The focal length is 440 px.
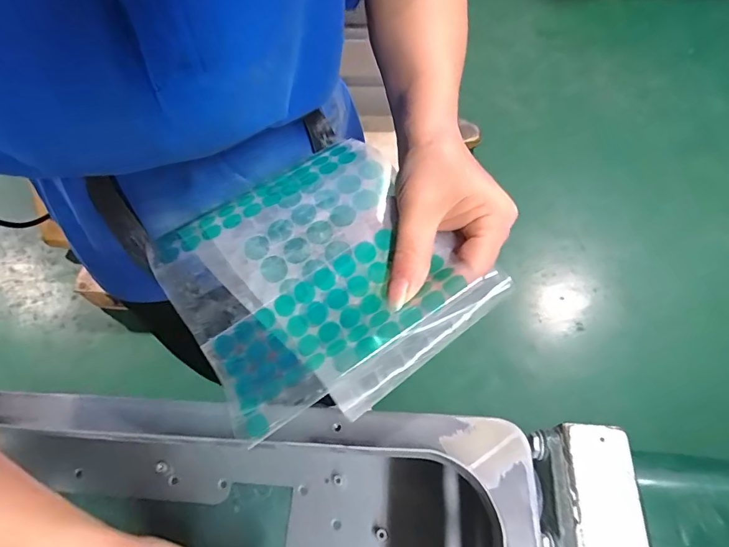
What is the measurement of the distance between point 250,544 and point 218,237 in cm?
23.2

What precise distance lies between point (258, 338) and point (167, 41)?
154 millimetres

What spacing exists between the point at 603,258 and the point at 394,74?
1.822 m

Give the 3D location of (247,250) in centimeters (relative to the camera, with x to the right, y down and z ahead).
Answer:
(-6.4, -1.3, 24.3)

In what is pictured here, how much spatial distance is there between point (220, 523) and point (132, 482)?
76mm

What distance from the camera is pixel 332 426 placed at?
0.257 metres

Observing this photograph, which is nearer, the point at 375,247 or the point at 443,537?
the point at 375,247

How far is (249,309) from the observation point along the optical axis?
0.788 feet

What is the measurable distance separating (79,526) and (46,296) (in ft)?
4.386

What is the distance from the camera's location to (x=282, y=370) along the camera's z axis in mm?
228

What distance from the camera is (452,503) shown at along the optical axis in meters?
0.327

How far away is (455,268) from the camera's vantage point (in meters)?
0.221

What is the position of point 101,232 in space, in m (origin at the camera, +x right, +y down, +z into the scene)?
(-0.230, -0.036, 0.389)

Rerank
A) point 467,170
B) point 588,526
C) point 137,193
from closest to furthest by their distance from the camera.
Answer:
point 467,170 → point 588,526 → point 137,193

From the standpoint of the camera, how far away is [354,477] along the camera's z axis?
0.339m

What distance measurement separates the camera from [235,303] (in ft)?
0.788

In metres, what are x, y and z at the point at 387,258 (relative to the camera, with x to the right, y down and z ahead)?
(0.012, -0.008, 0.237)

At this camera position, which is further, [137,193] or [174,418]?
[137,193]

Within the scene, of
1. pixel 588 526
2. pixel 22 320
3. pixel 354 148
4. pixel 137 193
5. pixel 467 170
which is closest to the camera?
pixel 467 170

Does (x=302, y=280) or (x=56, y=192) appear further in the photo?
(x=56, y=192)

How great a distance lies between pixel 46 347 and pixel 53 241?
0.321 meters

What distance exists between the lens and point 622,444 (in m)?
0.336

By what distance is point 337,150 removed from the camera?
0.277 meters
